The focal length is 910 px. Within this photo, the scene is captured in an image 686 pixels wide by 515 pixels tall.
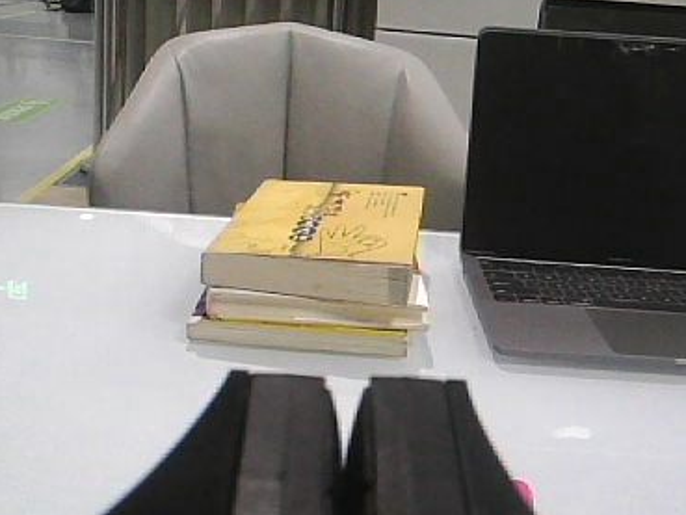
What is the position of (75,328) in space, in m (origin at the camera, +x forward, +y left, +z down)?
(0.646, 0.188, 0.050)

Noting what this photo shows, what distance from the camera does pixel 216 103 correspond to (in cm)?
115.9

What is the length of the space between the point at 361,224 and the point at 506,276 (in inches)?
6.08

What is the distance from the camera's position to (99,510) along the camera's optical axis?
0.449 meters

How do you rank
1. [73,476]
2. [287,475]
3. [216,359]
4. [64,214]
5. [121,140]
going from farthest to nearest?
[121,140] → [64,214] → [216,359] → [73,476] → [287,475]

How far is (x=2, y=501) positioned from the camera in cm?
45.2

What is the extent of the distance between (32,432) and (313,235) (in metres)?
0.248

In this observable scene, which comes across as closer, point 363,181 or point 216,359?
point 216,359

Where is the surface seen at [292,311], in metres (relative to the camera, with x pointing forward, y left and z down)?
(0.635, 0.035, 0.037)

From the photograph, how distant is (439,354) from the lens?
0.646 metres

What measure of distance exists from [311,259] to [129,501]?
53.6 centimetres

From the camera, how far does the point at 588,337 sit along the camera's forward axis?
667mm

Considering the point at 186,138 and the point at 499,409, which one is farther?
the point at 186,138

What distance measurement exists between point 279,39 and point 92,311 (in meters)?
0.620

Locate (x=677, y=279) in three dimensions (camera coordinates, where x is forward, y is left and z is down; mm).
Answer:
(807, -295, 20)

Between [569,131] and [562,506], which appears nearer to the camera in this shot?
[562,506]

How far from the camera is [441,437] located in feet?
0.335

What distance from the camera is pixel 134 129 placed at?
1.093m

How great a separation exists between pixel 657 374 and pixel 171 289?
1.214 ft

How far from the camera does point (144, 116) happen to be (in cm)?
110.5

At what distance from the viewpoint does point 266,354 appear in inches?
24.69

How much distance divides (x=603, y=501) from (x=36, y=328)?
39.2 cm

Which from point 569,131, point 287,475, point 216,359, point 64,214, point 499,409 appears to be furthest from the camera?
point 64,214
